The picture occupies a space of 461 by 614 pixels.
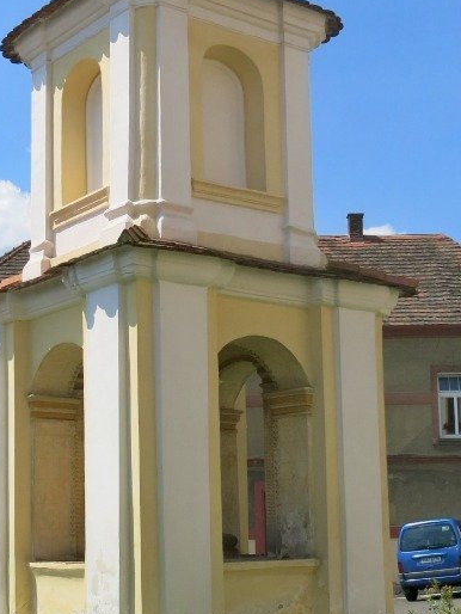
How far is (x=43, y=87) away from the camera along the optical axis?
37.2ft

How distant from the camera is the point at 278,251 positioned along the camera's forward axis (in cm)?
1051

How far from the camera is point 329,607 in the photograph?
9.82m

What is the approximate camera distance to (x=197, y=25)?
33.9 feet

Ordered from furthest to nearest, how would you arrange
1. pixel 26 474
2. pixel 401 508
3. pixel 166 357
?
1. pixel 401 508
2. pixel 26 474
3. pixel 166 357

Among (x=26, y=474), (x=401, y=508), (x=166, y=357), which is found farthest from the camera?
(x=401, y=508)

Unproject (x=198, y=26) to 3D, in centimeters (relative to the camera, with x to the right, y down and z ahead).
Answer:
(-30, -265, 1033)

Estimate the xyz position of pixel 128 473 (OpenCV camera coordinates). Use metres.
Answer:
(-0.84, 1.37, 8.83)

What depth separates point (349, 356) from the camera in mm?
10422

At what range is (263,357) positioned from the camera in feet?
34.3

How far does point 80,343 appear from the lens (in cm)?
998

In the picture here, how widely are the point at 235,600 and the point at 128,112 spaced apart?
14.6 ft

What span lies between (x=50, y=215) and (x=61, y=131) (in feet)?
2.86

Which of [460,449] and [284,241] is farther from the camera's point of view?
[460,449]

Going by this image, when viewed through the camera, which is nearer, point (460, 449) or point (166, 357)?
point (166, 357)

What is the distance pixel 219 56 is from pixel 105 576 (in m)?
5.18

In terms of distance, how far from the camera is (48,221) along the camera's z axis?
1102cm

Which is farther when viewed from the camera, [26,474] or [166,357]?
[26,474]

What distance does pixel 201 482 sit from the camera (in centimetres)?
903

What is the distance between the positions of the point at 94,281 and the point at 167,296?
0.72 meters

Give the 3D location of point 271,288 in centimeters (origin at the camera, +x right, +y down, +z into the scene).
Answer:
(38, -17, 1010)

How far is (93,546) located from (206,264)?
2.59 metres

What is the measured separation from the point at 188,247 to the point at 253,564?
283 cm
